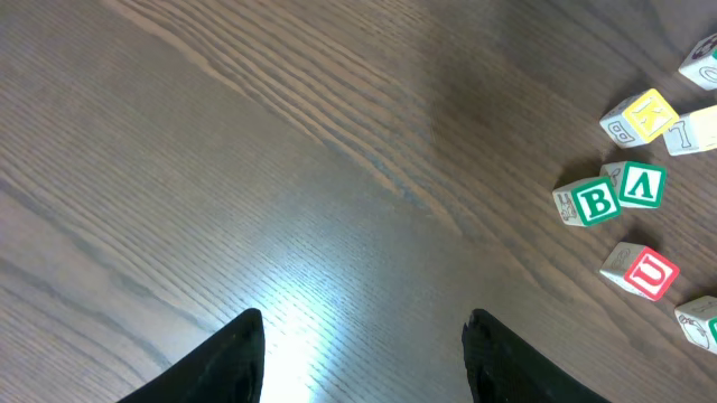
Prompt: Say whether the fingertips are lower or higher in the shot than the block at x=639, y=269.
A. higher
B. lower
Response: B.

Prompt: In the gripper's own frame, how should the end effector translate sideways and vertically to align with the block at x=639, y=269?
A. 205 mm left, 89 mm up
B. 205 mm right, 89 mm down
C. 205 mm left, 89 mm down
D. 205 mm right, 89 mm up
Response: B.

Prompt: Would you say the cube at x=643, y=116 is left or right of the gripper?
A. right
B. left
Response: A.

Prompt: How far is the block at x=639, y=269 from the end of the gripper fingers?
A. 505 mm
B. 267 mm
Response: B.

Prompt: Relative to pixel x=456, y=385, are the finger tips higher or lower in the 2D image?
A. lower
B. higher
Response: B.

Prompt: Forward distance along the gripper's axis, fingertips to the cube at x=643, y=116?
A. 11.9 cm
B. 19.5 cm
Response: B.

